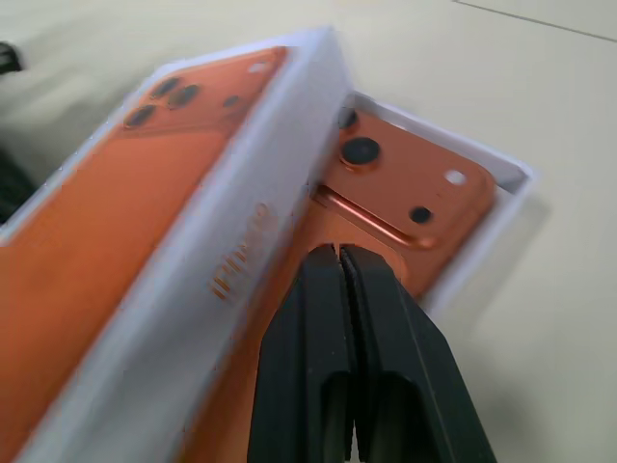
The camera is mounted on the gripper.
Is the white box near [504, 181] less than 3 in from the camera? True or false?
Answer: false
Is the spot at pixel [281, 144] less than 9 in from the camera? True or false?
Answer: true
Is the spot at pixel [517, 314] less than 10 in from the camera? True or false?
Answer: true
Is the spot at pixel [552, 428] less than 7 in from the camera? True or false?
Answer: true
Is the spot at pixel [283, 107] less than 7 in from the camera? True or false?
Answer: true
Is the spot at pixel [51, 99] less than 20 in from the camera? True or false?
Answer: true
